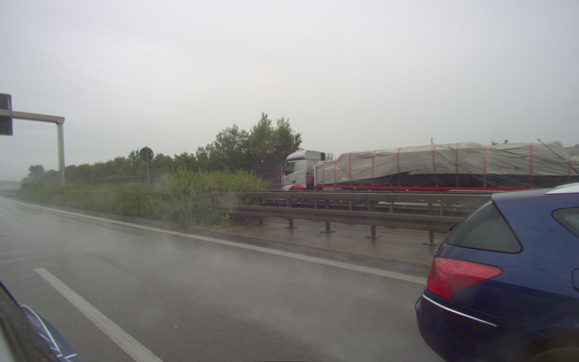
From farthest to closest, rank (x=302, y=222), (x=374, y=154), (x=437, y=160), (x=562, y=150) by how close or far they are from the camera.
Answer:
(x=374, y=154) > (x=437, y=160) > (x=562, y=150) > (x=302, y=222)

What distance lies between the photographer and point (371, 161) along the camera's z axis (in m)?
16.4

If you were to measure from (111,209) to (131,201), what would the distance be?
6.30 feet

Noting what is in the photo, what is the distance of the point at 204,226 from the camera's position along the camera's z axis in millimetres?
10773

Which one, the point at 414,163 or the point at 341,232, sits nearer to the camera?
the point at 341,232

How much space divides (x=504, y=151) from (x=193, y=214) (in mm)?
12591

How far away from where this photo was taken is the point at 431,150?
14284mm

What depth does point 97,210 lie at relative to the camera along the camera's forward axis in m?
17.4

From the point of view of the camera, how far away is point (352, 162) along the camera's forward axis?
17373mm

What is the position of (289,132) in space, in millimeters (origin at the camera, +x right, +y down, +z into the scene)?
(721, -6913, 45233)

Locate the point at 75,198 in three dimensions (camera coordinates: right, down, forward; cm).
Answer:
(-1443, 126, 2070)

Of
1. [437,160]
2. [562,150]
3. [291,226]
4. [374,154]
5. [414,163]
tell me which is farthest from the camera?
[374,154]

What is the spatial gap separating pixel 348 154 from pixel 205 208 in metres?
11.5

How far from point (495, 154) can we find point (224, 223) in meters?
11.3

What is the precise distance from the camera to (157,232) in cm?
1217

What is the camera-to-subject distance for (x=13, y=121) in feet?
92.9

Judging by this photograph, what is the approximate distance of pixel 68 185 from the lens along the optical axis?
24.8 meters

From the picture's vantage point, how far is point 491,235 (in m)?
2.58

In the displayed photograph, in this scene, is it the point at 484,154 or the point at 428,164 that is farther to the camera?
the point at 428,164

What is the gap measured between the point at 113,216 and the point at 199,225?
7604mm

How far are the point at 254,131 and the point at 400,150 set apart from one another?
35.1 meters

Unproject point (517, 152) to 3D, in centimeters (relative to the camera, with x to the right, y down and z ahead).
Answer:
(927, -108, 1202)
